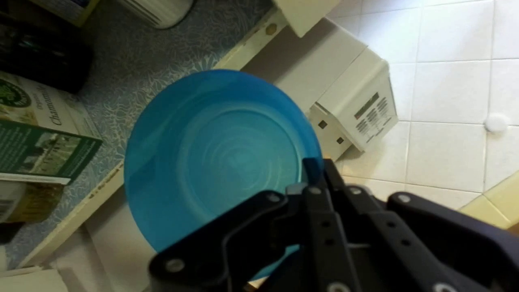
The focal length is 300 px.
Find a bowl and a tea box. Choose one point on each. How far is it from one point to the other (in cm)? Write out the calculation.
Bowl: at (239, 146), depth ~ 18.0 cm
Tea box: at (44, 138), depth ~ 27.1 cm
Difference in the image plane ~ 18.4 cm
Depth difference = 27.1 - 18.0 = 9.1 cm
Total distance = sqrt(difference in the image plane**2 + depth difference**2) = sqrt(18.4**2 + 9.1**2) = 20.5 cm
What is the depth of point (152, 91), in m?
0.29
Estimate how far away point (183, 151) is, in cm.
17.9
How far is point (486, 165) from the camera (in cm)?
46.2
